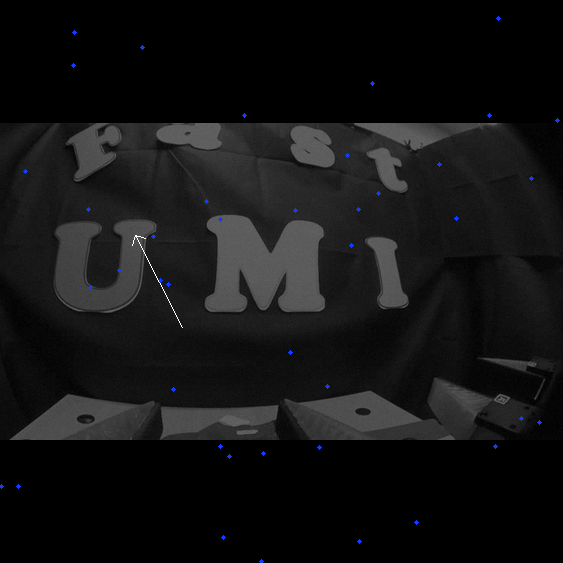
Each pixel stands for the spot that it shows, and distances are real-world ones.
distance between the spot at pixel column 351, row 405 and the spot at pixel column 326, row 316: 36 centimetres
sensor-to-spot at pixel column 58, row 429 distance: 29 centimetres
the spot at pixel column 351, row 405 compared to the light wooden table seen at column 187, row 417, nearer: the light wooden table seen at column 187, row 417
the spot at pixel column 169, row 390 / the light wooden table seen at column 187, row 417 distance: 11 centimetres
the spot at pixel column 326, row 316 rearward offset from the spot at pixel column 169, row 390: 16 centimetres
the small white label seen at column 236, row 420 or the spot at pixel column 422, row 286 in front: the small white label seen at column 236, row 420
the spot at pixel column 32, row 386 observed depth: 39 centimetres
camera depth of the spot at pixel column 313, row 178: 80 centimetres
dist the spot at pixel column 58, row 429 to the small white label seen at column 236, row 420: 50 centimetres
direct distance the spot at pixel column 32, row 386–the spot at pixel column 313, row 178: 127 centimetres
